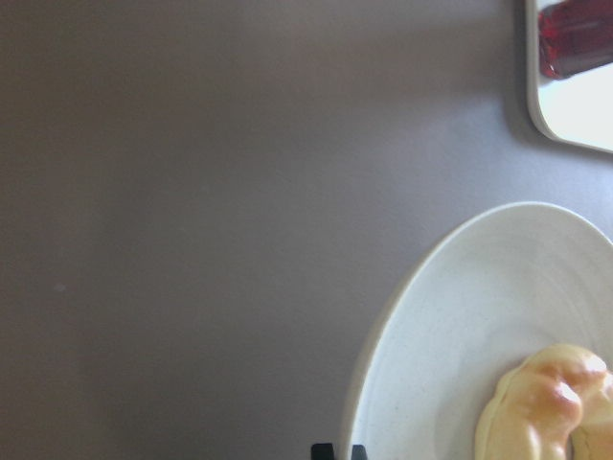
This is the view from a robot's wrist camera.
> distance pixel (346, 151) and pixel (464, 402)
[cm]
About 16.7cm
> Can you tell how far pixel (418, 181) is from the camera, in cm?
About 32.7cm
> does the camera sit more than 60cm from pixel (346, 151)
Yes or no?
No
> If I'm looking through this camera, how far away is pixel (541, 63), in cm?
About 40.0cm
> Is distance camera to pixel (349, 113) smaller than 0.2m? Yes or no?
No
